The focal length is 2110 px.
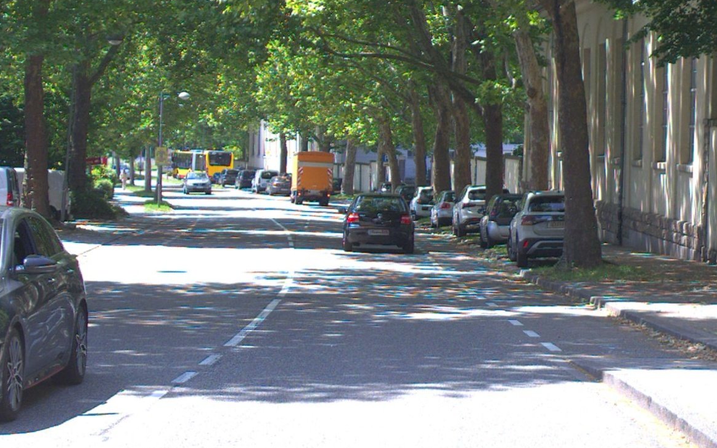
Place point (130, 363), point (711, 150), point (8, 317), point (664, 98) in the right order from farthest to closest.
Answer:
point (664, 98) → point (711, 150) → point (130, 363) → point (8, 317)

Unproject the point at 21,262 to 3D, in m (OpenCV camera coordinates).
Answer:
(-2.51, 0.28, 15.85)

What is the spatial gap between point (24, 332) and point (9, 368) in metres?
0.27

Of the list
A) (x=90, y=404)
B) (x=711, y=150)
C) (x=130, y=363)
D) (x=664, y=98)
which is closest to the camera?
(x=90, y=404)

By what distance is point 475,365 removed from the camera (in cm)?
1897

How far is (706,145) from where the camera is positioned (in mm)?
47495

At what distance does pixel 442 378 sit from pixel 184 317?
8231 mm

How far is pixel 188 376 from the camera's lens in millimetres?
17558

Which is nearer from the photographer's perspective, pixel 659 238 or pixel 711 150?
pixel 711 150

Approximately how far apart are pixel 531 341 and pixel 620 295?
8507 mm

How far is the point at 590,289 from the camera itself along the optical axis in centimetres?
3202

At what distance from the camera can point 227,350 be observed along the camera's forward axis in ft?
66.6

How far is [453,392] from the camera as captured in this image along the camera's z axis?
1643 cm

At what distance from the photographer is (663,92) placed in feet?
170

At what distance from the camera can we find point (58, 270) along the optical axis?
14850mm

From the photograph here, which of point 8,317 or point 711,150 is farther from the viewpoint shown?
point 711,150

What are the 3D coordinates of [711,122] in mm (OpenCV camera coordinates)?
(7574, -2152, 45180)

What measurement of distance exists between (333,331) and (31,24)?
112 feet

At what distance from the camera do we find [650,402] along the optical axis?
15.3 meters

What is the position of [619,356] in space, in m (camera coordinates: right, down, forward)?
(2.51, 1.27, 20.25)

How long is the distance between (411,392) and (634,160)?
41736 millimetres

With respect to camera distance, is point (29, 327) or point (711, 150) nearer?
point (29, 327)

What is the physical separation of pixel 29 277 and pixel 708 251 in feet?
104
